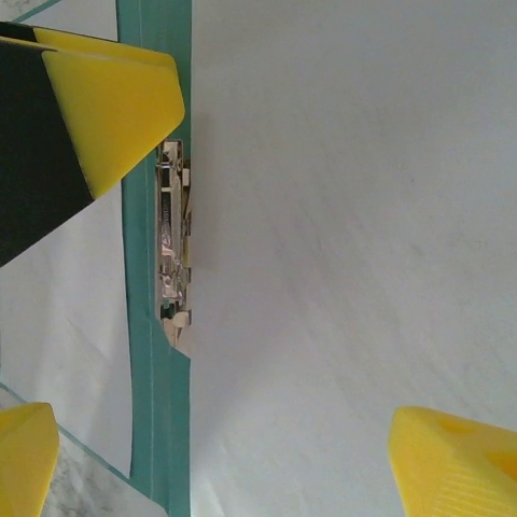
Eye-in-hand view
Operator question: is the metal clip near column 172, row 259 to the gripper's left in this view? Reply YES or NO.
YES
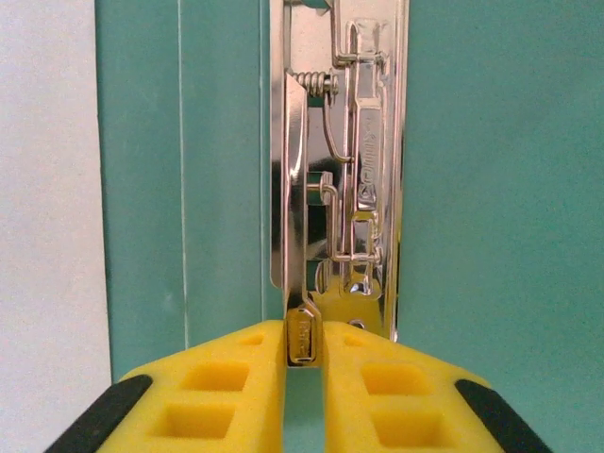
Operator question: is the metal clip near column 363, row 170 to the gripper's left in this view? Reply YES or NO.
NO
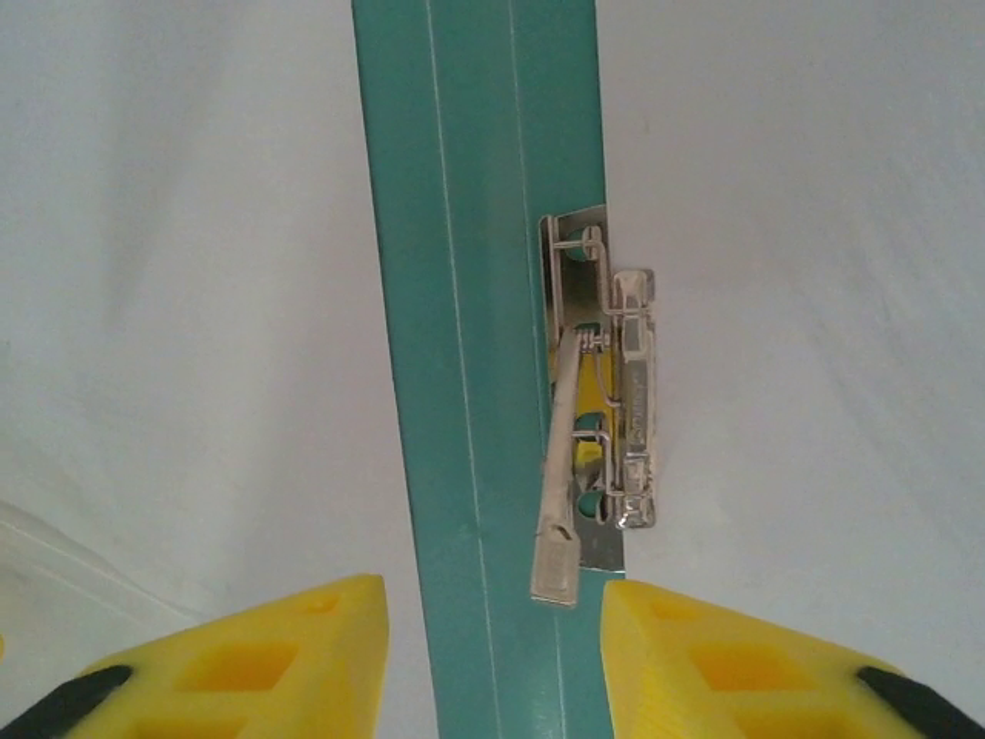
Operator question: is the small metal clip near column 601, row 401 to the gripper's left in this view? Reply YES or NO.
NO
